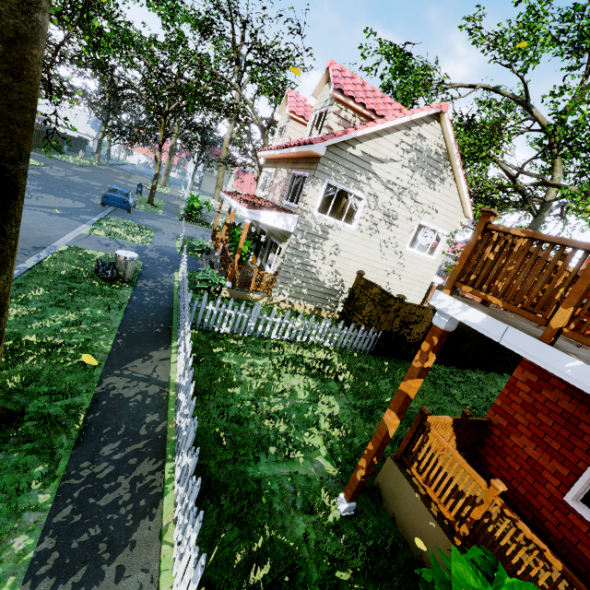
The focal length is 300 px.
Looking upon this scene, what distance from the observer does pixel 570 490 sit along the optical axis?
14.8 ft

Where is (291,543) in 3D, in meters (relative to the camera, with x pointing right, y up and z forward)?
(-0.04, -3.30, 3.91)

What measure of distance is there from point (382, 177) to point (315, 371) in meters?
8.24

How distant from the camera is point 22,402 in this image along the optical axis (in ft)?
15.4

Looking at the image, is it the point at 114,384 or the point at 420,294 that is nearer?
the point at 114,384

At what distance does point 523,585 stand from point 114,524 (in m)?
4.17

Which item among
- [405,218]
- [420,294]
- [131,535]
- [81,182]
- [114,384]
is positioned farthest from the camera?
[81,182]

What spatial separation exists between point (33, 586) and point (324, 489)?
3718 millimetres

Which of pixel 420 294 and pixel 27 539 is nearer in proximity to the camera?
pixel 27 539

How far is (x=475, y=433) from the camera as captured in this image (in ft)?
18.8

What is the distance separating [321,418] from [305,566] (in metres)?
2.97

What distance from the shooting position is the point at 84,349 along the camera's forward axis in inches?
245

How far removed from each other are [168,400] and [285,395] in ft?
8.34

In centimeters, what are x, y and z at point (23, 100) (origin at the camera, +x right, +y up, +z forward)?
(-268, 191, 291)

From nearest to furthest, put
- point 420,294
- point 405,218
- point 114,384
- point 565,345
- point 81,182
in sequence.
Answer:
point 565,345 → point 114,384 → point 405,218 → point 420,294 → point 81,182

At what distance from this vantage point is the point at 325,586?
11.9 feet

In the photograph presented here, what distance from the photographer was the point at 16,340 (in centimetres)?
589

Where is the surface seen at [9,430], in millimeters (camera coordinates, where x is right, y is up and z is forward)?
(-4024, -1918, 4160)

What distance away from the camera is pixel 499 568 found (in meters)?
2.46

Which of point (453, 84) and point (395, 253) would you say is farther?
point (453, 84)

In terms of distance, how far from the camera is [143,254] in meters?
13.1

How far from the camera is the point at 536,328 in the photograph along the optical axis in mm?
3727

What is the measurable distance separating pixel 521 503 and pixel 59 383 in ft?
27.0
